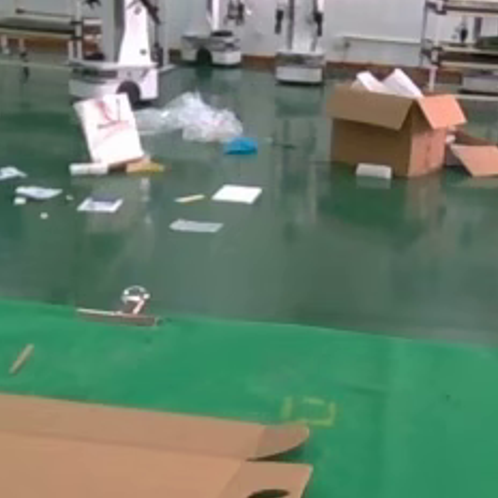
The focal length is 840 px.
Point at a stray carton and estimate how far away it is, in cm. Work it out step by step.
Pixel: (393, 132)
Endpoints: (334, 126), (445, 137)
Size in the image = √((445 − 334)² + (137 − 126)²) = 112 px
Actual size ≈ 55.4 cm
Distance from the camera = focal length × actual size / size in the image = 840 × 55.4 / 112 = 415.5 cm
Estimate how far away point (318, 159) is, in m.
4.338
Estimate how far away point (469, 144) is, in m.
4.434
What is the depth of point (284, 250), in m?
3.196
